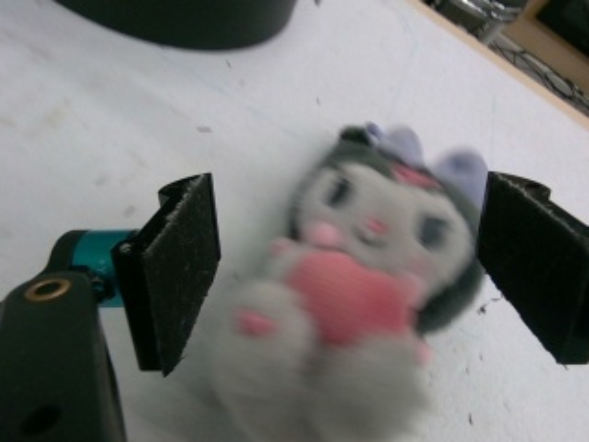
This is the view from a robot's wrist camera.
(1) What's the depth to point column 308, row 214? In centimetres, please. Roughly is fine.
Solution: 11 cm, roughly.
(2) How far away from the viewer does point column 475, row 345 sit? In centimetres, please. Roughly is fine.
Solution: It's roughly 17 cm from the lens.
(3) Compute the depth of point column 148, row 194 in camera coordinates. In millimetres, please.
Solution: Around 145 mm.
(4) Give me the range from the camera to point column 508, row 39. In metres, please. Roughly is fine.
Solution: Looks like 2.12 m.
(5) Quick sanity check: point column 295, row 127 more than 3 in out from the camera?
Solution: yes
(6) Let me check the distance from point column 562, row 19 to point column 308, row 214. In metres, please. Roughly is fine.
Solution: About 2.54 m apart.
